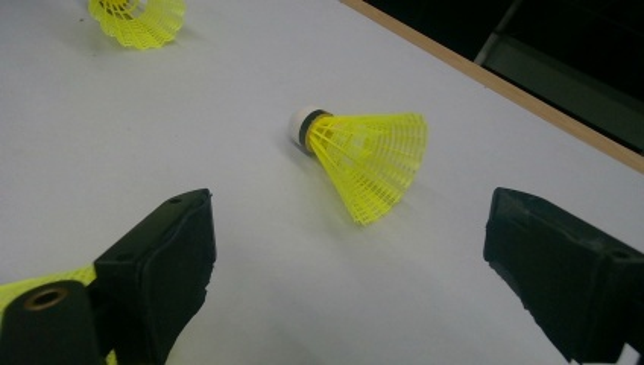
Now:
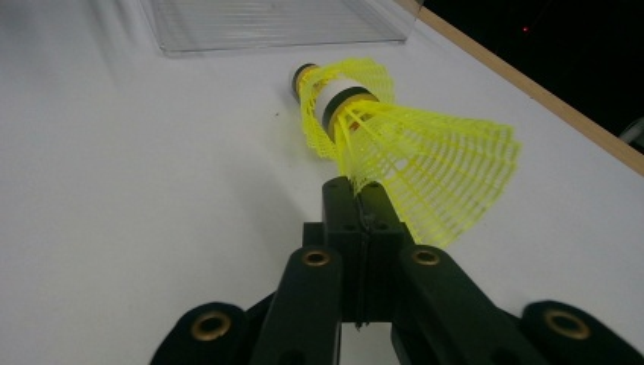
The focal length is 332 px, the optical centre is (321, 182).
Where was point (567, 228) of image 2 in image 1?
[350, 80]
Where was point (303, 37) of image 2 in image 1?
out of view
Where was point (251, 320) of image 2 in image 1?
on the gripper
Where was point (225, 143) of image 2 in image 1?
[22, 41]
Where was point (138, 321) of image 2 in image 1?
out of view
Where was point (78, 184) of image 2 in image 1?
out of view
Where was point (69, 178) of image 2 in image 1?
out of view
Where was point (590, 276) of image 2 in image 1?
[361, 105]
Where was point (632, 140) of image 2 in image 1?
[482, 63]
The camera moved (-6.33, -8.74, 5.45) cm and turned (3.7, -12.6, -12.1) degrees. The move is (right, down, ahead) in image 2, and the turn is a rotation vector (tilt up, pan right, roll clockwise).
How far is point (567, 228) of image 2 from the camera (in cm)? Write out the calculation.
Same point in image 1: (350, 80)
Lens distortion: small
With the camera's turn undone = (350, 80) rotated by (-3.7, 12.6, 12.1) degrees = (444, 115)
Parallax in x = 444 − 567 = -123 px
Pixels from centre = 444 − 321 = 123 px
Depth = (focal length × move right − pixels from centre × move ahead) / parallax = (332 × (-6.33) − 123 × 5.45) / (-123) = (-2101.56 − 670.35) / (-123) = -2771.91 / (-123) = 22.5 cm
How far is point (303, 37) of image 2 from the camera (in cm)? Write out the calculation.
Same point in image 1: out of view, so can't triangulate
Depth by eye ≈ 31.4 cm
